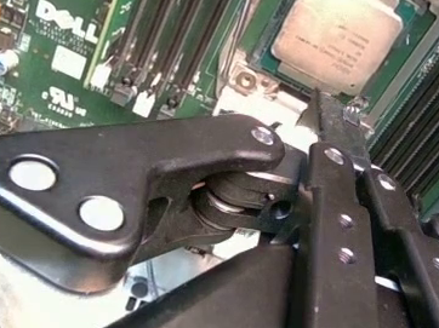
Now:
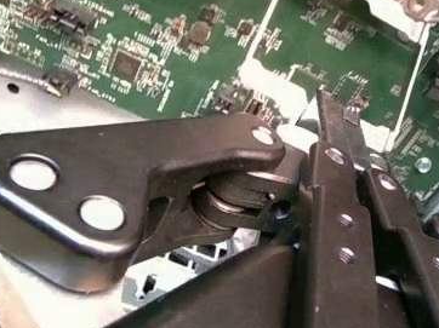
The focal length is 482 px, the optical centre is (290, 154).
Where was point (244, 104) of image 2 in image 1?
hidden
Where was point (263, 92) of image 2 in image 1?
hidden
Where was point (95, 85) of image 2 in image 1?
hidden
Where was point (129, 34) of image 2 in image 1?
hidden
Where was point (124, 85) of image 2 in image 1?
hidden
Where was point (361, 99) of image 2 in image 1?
hidden
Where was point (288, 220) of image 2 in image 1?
on the gripper
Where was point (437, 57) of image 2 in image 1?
hidden
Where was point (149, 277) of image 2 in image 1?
out of view
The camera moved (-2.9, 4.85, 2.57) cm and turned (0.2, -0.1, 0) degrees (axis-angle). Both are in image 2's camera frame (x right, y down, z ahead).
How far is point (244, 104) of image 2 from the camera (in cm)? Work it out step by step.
Match in image 1: hidden, so can't triangulate
Depth by eye ≈ 21.7 cm
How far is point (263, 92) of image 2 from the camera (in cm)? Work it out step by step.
Match in image 1: hidden, so can't triangulate
Depth by eye ≈ 21.4 cm
